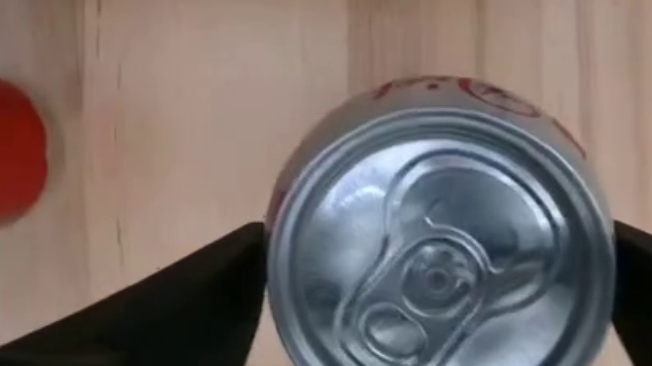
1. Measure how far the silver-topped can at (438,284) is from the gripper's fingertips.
About 2.0 centimeters from the silver-topped can at (438,284).
